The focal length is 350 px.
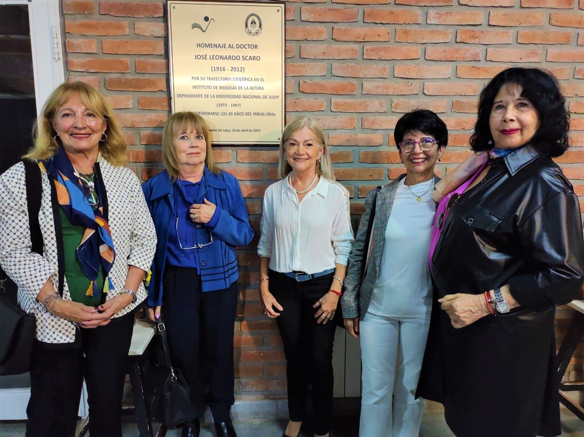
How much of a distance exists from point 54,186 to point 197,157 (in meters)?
0.59

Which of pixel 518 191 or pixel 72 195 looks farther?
pixel 72 195

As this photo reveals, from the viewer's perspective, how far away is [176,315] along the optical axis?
1.68m

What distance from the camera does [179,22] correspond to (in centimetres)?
178

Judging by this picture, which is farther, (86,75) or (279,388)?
(279,388)

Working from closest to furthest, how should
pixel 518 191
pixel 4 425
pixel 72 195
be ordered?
1. pixel 518 191
2. pixel 72 195
3. pixel 4 425

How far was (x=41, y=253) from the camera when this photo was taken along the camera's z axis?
1.31 metres

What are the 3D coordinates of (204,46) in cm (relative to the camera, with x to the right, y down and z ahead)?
(-45, -89, 182)

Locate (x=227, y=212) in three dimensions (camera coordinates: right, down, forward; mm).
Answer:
(-314, -28, 1710)

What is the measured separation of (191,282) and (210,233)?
25 centimetres

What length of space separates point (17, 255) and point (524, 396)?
71.6 inches

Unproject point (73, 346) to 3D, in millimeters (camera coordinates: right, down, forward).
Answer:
(-826, 484, 1326)

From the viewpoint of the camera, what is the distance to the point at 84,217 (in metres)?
1.31

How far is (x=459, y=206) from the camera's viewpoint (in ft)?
4.06

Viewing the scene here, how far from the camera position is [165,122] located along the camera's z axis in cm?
186

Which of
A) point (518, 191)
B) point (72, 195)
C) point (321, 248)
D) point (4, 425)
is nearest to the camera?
point (518, 191)

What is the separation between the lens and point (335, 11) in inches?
71.6

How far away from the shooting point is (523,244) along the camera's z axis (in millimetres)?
1100

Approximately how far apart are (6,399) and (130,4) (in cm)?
229

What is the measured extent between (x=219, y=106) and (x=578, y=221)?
5.31ft

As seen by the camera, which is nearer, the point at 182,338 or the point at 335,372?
the point at 182,338

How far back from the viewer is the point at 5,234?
1254 millimetres

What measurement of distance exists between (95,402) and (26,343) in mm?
371
